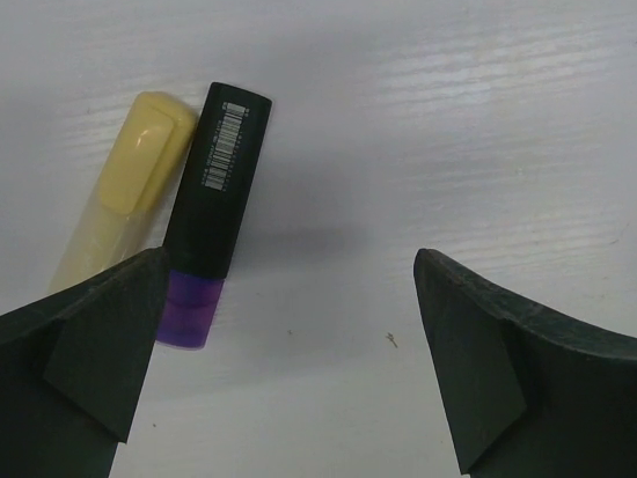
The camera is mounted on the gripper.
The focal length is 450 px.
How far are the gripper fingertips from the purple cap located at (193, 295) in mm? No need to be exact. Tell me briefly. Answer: That's about 48 millimetres.
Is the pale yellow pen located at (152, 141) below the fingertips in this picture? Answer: No.
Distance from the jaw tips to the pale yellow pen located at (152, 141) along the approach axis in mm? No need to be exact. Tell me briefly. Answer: 38 millimetres forward.
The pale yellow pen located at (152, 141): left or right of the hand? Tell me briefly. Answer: The pale yellow pen located at (152, 141)? left.
